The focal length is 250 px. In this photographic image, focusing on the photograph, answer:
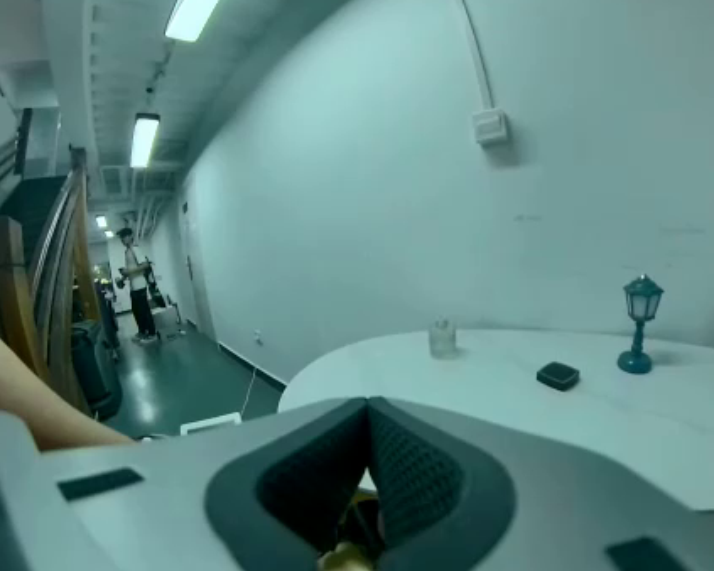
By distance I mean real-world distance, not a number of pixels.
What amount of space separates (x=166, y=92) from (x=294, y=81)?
5.405ft

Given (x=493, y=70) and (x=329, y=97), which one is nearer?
(x=493, y=70)

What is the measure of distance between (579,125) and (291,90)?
135.3 cm

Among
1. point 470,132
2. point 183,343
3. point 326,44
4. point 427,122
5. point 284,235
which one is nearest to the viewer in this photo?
point 470,132

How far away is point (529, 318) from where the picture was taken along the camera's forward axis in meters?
0.661

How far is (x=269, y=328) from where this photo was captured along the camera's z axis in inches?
70.40

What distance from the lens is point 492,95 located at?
1.902ft

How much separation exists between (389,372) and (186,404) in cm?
202.8

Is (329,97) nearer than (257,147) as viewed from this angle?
Yes

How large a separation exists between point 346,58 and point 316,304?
1.200 metres

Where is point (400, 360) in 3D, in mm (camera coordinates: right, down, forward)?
(112, 194, 637)

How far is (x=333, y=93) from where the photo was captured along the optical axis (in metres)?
0.973

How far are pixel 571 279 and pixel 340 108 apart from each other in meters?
1.082

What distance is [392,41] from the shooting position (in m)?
0.726

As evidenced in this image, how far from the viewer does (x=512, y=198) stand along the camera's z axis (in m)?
0.627

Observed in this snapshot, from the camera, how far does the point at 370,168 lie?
0.930 m

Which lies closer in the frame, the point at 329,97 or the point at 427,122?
the point at 427,122

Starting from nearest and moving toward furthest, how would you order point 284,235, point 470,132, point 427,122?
point 470,132
point 427,122
point 284,235

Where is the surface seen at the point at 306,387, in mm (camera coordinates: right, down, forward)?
(-117, 235, 562)

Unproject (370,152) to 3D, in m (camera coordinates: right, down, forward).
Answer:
(0.051, -0.516, 0.914)

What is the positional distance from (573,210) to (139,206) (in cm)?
610.7

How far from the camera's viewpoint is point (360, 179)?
3.202 feet

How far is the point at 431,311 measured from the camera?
2.907 ft
